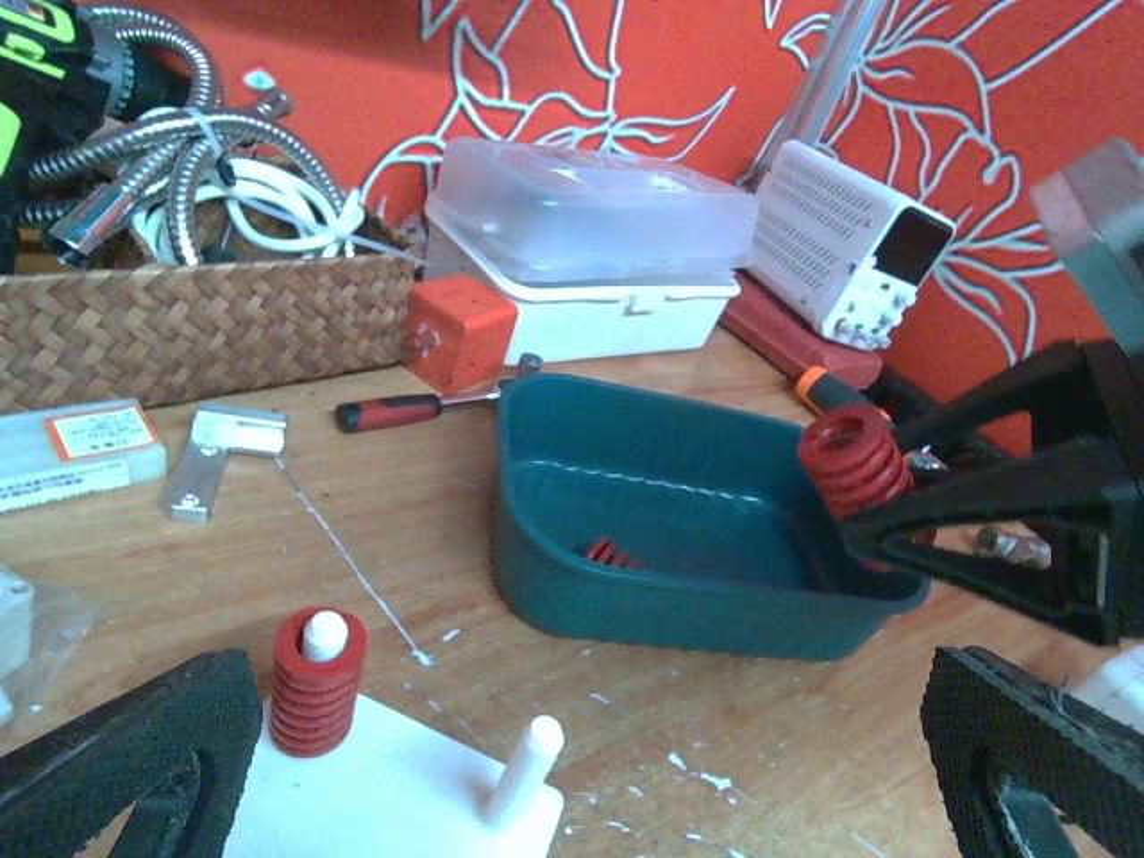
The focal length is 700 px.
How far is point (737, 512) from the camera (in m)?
0.480
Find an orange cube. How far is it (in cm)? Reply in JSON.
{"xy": [460, 335], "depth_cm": 46.1}
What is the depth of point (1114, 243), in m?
0.152
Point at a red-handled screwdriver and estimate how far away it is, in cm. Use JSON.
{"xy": [403, 410], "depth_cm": 43.5}
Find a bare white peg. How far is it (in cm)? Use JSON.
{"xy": [524, 760], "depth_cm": 22.6}
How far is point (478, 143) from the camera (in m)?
0.534
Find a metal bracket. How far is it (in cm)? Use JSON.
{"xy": [197, 476], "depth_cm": 34.9}
